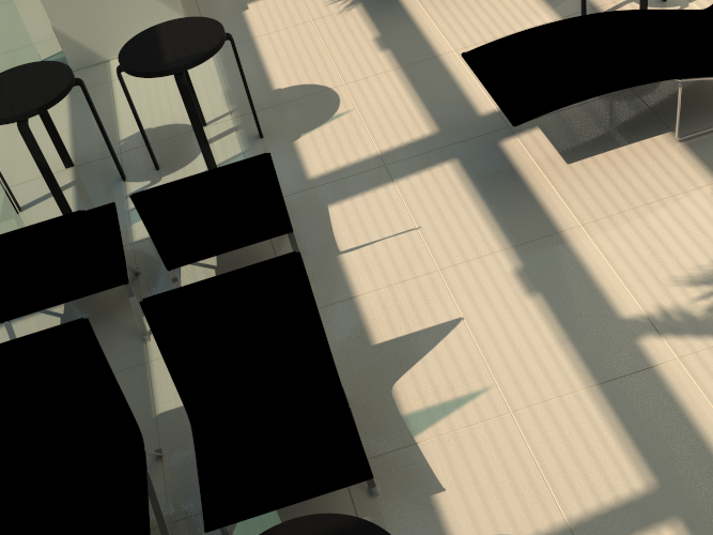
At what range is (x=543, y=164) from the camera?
5701 millimetres

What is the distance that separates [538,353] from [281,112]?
306cm

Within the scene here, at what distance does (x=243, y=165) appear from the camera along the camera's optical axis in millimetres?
4702

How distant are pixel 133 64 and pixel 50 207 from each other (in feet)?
3.81

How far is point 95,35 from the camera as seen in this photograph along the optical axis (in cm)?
786

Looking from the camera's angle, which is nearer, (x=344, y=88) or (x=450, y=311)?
(x=450, y=311)

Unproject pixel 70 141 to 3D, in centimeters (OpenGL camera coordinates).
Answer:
(-208, 89, -708)

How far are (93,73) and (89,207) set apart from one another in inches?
76.2

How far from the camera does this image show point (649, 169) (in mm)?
5457

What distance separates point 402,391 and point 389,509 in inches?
27.8

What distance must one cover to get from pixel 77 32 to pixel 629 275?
16.5ft

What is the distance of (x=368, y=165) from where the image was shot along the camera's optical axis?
19.9 ft

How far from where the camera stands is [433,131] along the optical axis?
6223mm

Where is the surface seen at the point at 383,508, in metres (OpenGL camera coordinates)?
(0.12, -1.04, -3.95)

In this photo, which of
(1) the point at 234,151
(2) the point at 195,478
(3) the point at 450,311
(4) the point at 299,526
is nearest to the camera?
(4) the point at 299,526

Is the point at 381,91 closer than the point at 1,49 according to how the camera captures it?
Yes

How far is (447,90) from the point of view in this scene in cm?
658

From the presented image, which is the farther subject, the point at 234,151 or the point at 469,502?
the point at 234,151

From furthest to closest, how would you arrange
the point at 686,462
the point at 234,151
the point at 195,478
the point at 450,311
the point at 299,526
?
the point at 234,151 → the point at 450,311 → the point at 195,478 → the point at 686,462 → the point at 299,526

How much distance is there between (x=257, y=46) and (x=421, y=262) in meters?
3.16

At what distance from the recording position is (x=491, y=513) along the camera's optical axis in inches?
151

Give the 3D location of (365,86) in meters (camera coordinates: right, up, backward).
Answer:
(0.06, 1.24, -6.85)

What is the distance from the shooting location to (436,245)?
530 cm
